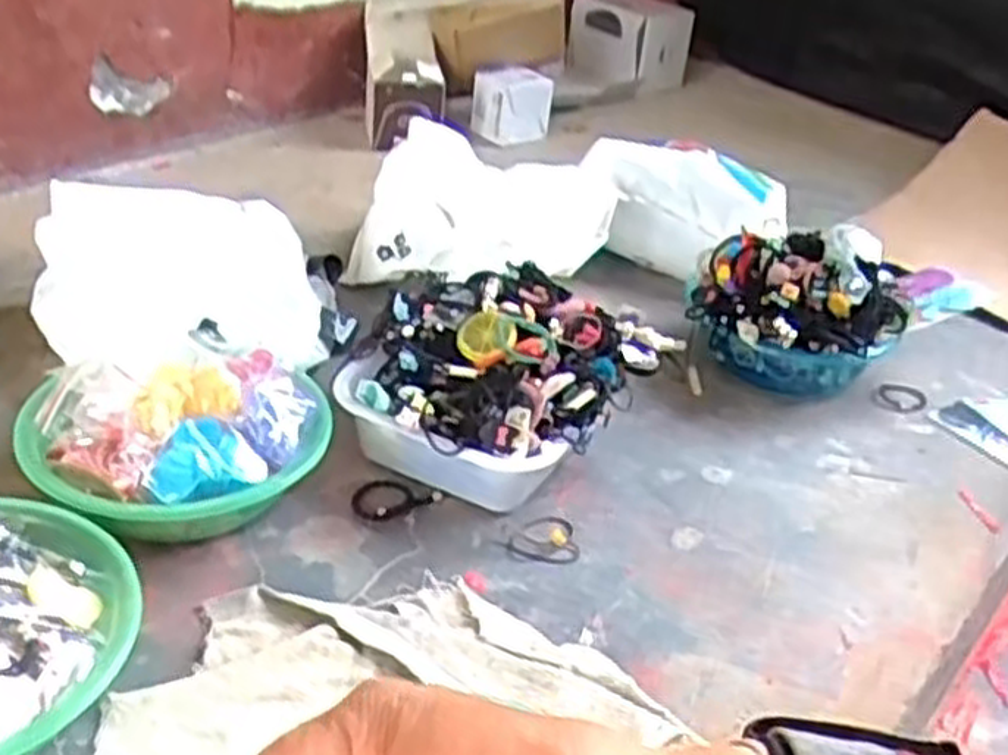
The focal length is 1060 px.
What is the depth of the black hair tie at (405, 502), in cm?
90.5
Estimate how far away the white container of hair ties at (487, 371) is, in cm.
97.1
